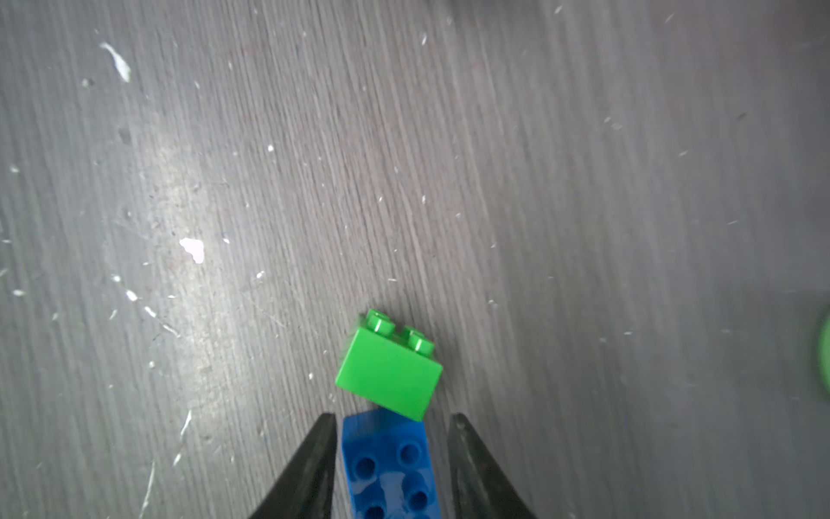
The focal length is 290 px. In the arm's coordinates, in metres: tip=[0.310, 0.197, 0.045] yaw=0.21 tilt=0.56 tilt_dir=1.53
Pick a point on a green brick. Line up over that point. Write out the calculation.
Green brick: pixel (390, 372)
Where the gripper would land: (403, 424)
Gap right in the image ≈ -0.005 m
Gap up in the image ≈ 0.015 m
Image right, in the arm's axes = (cos(yaw), sin(yaw)) = (cos(0.21), sin(0.21)) = (0.978, 0.208)
Image up, in the arm's axes = (-sin(yaw), cos(yaw)) = (-0.208, 0.978)
Move = gap right · image right + gap up · image up = -0.005 · (0.978, 0.208) + 0.015 · (-0.208, 0.978) = (-0.008, 0.014) m
New position = tip + move = (0.310, 0.197) + (-0.008, 0.014) = (0.302, 0.211) m
Length of the move = √((-0.008)² + 0.014²) = 0.016 m
Already lined up (within 0.02 m)? 0.016 < 0.02, so yes
